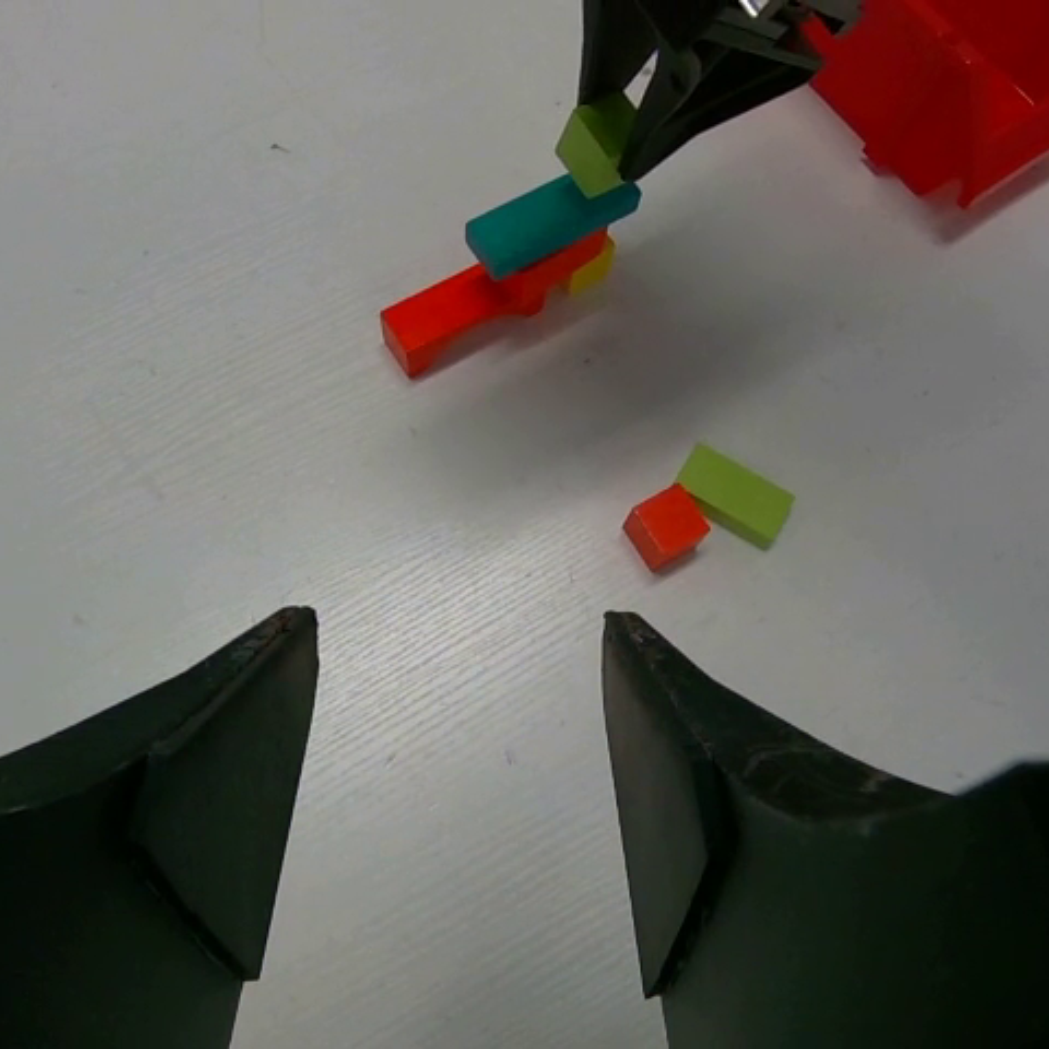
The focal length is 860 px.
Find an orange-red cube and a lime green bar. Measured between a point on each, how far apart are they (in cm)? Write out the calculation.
Orange-red cube: at (665, 525), depth ≈ 36.2 cm
Lime green bar: at (748, 503), depth ≈ 37.9 cm
Difference across the image ≈ 4.2 cm
Depth difference = 37.9 − 36.2 = 1.7 cm
Distance = √(difference across the image² + depth difference²) = √(4.2² + 1.7²) = 4.5 cm
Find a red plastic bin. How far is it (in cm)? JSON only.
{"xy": [956, 88], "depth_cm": 39.1}
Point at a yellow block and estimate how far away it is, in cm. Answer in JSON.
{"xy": [597, 267], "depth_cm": 41.4}
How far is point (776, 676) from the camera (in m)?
0.37
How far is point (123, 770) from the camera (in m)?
0.08
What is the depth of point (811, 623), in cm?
37.5
